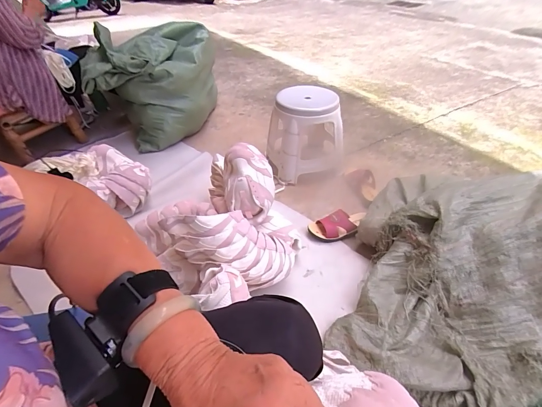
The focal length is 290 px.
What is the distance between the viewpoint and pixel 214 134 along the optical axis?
1.579 metres

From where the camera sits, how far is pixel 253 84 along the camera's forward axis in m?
1.982

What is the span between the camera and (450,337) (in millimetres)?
673

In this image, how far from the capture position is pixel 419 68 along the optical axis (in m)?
2.226

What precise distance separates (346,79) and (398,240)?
1698mm

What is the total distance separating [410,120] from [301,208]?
964 millimetres

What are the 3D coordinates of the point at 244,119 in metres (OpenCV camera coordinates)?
(-0.150, -0.474, 1.639)

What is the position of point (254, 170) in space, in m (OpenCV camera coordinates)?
(-0.047, -0.092, 0.802)

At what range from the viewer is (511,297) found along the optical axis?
2.219ft

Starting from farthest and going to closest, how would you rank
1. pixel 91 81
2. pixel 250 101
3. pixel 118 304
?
1. pixel 250 101
2. pixel 91 81
3. pixel 118 304

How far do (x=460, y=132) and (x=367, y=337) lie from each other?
1.289m

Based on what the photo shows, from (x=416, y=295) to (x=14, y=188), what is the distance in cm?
80.8

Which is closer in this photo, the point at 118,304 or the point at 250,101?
the point at 118,304

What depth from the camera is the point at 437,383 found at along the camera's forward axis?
584mm

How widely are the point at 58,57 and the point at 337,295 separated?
1.403 meters

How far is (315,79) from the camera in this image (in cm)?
207.8

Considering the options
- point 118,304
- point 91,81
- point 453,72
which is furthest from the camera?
point 453,72

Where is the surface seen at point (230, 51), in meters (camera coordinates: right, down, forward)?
(-0.358, -1.361, 2.589)

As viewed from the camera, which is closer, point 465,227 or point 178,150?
point 465,227

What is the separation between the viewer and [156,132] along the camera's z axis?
133.6 centimetres

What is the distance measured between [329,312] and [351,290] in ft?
0.304

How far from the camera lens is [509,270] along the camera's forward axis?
2.242 ft

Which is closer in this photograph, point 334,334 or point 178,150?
point 334,334
